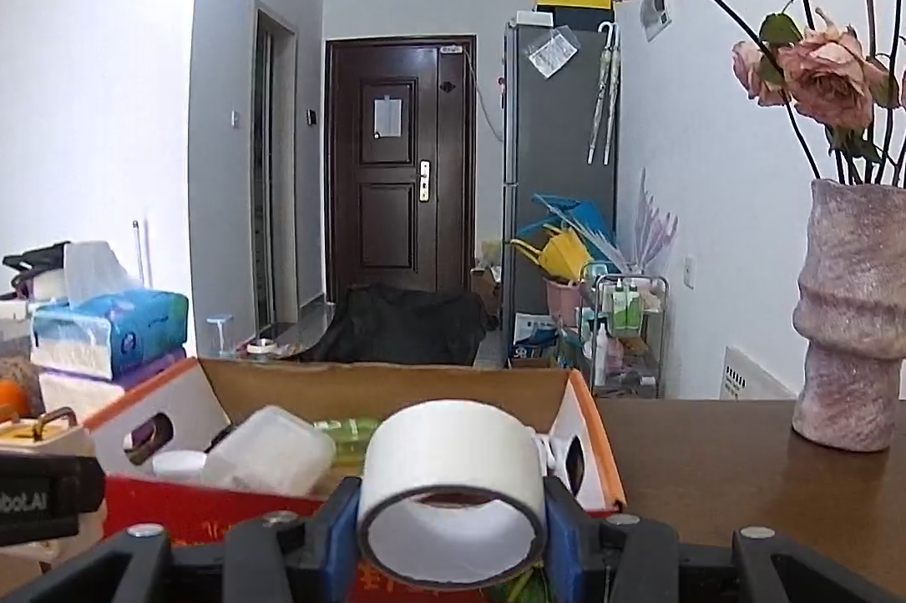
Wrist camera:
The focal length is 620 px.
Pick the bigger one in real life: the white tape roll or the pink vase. The pink vase.
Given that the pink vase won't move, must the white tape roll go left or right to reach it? Right.
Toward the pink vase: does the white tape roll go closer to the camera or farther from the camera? Farther.
